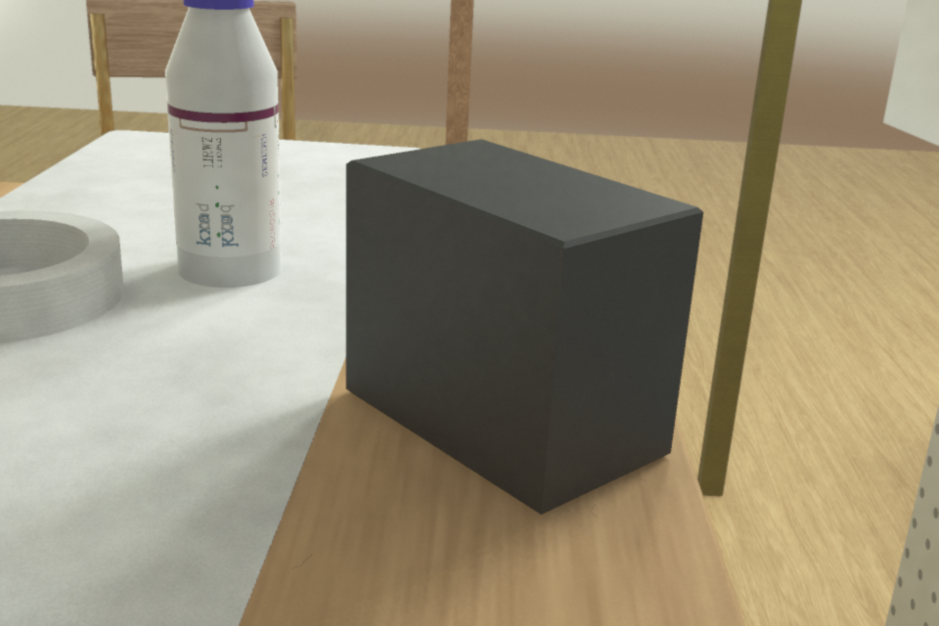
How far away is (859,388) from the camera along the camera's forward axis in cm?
260.2

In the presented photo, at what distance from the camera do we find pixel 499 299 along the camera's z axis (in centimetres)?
32.3

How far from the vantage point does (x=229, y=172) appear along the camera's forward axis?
47.3 centimetres

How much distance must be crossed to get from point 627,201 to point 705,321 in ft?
8.808

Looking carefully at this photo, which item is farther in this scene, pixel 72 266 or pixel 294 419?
pixel 72 266

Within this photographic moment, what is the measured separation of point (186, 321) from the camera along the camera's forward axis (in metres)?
0.456

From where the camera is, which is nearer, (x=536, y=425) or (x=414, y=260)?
(x=536, y=425)

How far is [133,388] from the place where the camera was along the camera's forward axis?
39.7 cm

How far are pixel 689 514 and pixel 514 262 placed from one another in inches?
3.90

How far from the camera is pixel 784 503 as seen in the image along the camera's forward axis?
82.98 inches

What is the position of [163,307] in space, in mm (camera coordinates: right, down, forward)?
(-134, -2, 469)

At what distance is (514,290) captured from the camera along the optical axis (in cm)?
31.7

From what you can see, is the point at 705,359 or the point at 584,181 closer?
the point at 584,181

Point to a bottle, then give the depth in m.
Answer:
(224, 148), 0.468 m

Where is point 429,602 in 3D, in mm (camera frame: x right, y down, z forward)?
(-11, 79, 291)

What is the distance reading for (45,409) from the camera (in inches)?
14.94

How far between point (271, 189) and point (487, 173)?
0.163m

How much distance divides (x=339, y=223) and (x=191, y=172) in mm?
126
